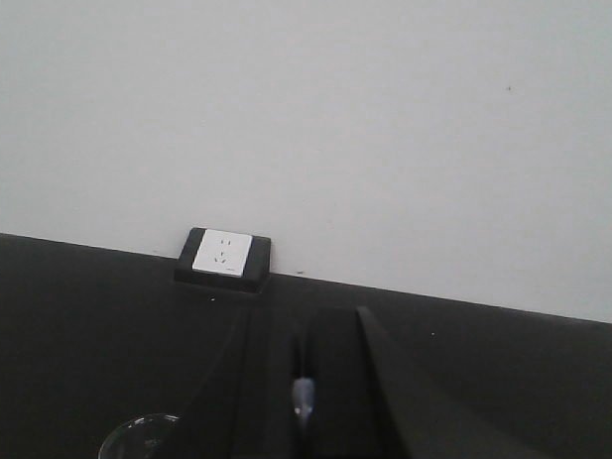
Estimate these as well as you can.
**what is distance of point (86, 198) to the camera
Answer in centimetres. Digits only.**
88.1

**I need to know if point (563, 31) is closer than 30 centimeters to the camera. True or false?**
false

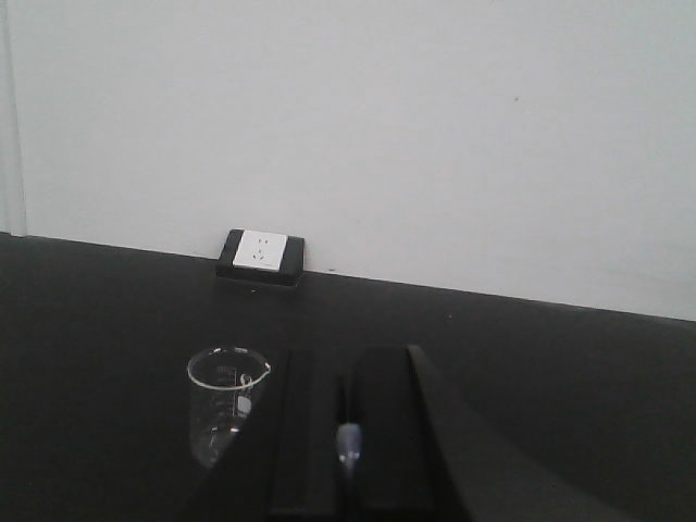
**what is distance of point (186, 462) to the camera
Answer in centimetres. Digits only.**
50.8

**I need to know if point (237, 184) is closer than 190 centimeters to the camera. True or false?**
true

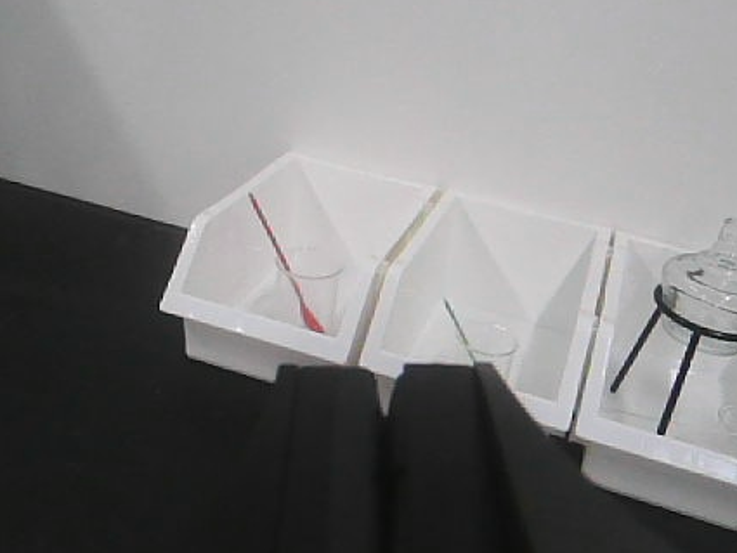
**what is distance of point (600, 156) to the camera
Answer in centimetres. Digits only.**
71.5

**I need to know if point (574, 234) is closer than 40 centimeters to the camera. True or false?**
false

